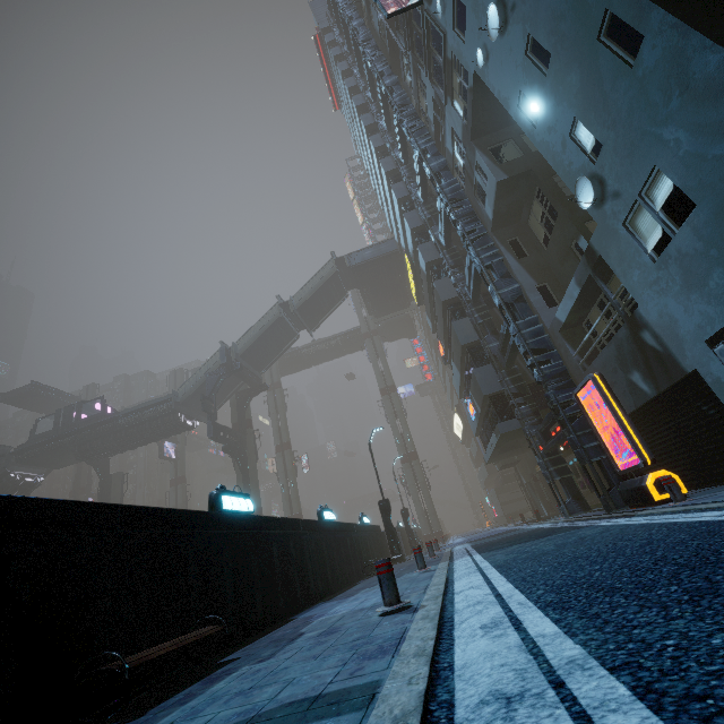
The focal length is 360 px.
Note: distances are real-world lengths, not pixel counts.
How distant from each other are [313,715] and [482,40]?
58.7ft

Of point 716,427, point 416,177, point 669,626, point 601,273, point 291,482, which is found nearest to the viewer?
point 669,626

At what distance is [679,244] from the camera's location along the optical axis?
7.79 metres

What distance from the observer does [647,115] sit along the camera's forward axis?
24.6 feet

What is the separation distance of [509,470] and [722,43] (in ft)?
130

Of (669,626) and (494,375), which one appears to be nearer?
(669,626)

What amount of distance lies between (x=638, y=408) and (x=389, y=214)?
2743cm

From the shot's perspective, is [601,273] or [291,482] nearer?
[601,273]

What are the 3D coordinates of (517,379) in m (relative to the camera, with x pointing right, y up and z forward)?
(7.22, -0.81, 16.81)

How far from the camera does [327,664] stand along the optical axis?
3.03 metres

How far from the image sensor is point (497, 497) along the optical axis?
1523 inches

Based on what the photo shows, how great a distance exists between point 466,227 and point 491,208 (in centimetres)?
287

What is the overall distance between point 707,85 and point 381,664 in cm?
971

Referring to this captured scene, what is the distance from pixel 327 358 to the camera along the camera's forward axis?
189 ft

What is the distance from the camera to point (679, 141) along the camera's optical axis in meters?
7.03

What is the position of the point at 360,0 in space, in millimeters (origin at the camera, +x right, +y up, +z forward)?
(-139, 29516, 29562)

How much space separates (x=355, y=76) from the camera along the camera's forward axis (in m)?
31.0

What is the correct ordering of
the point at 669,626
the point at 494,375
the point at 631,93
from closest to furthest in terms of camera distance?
the point at 669,626, the point at 631,93, the point at 494,375

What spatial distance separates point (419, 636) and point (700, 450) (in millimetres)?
10352

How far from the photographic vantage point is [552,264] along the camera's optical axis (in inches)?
643

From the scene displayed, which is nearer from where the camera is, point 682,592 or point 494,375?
point 682,592

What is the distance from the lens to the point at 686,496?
27.1 ft

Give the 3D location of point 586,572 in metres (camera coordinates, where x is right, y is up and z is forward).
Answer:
(2.29, -2.15, 3.70)
